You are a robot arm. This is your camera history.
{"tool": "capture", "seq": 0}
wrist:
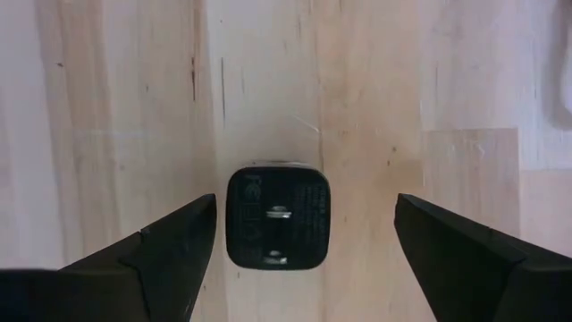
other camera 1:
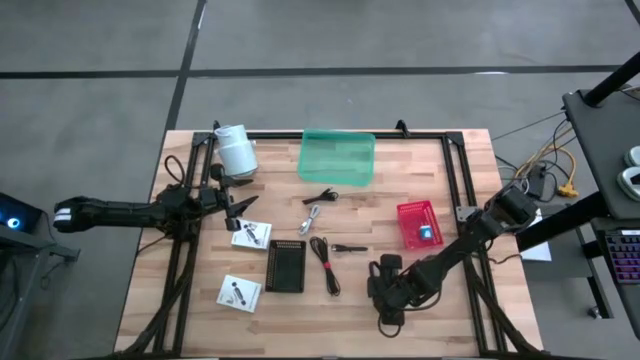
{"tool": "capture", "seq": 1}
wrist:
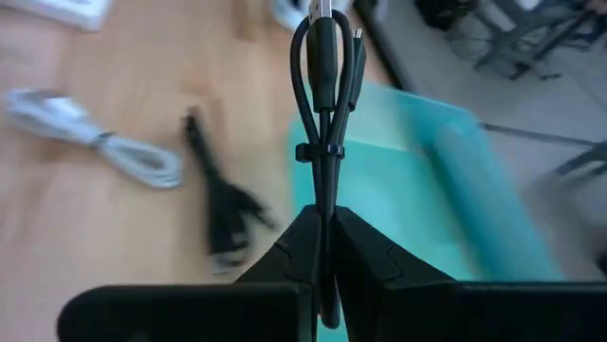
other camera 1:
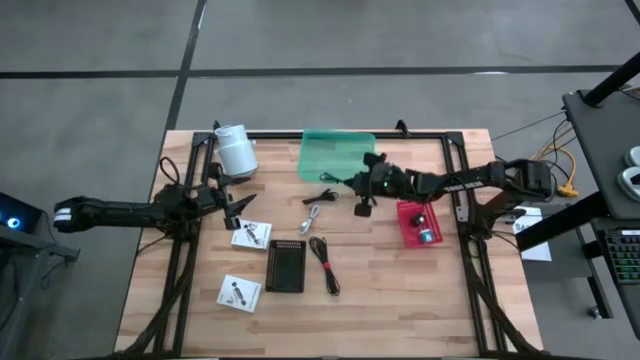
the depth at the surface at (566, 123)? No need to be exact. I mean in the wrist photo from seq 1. Around 302 cm
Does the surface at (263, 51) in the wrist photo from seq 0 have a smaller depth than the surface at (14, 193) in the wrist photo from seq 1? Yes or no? Yes
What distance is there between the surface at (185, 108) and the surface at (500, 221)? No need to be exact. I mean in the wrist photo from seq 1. Around 30 cm
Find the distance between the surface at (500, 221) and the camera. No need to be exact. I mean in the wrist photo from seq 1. Around 28 cm
